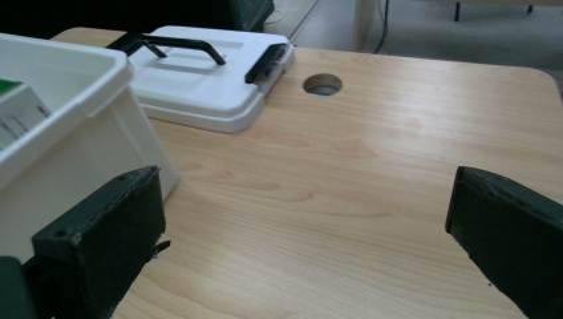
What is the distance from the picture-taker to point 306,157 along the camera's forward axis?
28.6 centimetres

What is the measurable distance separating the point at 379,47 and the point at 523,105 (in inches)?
56.01

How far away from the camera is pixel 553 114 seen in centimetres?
28.8

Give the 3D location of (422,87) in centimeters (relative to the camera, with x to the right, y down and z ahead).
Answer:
(16.8, -8.5, 33.9)

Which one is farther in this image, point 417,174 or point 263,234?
point 417,174

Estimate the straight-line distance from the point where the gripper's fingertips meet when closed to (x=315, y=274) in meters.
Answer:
0.126

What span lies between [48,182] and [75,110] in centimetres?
4.2

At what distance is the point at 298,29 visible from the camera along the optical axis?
1.803m

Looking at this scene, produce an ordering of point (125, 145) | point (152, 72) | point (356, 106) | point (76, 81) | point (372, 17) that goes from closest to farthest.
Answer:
point (125, 145), point (76, 81), point (356, 106), point (152, 72), point (372, 17)

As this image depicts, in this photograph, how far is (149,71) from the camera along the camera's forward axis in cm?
37.3

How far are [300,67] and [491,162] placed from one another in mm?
249

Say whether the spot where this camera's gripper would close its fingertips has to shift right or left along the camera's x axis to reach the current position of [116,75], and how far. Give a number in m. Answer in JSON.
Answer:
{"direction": "left", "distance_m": 0.111}

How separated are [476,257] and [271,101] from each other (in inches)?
11.69

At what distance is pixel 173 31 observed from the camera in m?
0.451

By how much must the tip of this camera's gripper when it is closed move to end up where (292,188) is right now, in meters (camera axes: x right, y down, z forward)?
(0.002, 0.020, 0.151)

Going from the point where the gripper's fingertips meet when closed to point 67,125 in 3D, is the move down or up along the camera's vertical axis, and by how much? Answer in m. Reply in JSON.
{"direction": "up", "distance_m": 0.025}

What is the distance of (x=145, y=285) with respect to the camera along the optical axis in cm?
21.8

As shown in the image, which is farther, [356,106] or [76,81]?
[356,106]

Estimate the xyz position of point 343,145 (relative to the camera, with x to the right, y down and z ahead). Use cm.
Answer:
(6.3, -1.4, 29.1)

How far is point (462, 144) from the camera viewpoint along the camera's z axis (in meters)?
0.276

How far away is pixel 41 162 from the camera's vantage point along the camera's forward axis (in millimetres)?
153

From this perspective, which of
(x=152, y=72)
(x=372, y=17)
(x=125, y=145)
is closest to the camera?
(x=125, y=145)

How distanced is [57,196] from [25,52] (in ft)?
0.495

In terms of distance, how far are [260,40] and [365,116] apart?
18.5 cm

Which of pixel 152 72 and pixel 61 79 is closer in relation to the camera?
pixel 61 79

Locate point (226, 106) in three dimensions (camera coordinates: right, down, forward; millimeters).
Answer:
(-58, -56, 309)

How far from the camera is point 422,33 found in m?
1.623
